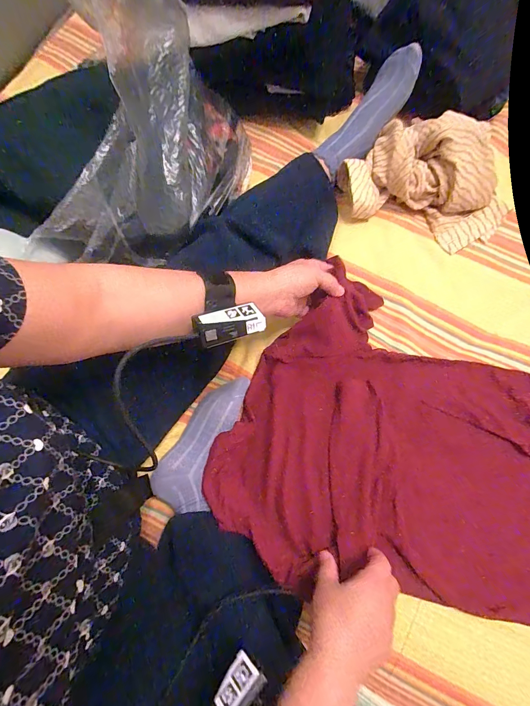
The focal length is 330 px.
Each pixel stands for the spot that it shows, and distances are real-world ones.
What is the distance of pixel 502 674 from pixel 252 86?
89.8 centimetres

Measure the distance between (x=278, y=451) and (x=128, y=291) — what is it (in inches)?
11.64

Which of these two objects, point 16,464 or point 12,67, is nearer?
point 16,464

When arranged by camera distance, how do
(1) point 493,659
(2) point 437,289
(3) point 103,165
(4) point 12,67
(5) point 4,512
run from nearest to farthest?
(5) point 4,512 → (3) point 103,165 → (1) point 493,659 → (2) point 437,289 → (4) point 12,67

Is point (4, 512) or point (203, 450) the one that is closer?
point (4, 512)

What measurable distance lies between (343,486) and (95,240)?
1.422 ft

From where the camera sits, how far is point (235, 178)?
54.4cm

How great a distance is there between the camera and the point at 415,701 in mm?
409

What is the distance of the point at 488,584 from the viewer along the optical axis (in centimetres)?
41.0

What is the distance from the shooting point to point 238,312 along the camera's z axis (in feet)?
1.100

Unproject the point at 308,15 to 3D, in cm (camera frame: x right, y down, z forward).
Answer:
(6.2, -48.2, 47.9)

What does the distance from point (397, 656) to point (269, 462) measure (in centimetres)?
27.3

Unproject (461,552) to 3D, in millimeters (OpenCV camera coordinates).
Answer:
(246, 250, 419)

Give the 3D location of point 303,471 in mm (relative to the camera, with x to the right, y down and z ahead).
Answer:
(53, 165, 464)

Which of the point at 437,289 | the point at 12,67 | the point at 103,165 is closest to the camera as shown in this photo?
the point at 103,165

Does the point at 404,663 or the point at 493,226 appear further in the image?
the point at 493,226

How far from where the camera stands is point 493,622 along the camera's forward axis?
1.336 ft

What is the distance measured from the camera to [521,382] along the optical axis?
1.585ft

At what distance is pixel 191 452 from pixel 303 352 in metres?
0.210

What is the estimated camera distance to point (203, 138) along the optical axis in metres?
0.476

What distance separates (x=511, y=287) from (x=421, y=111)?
34.5cm

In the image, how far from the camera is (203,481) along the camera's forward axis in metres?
0.460

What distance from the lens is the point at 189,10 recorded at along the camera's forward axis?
49.1cm
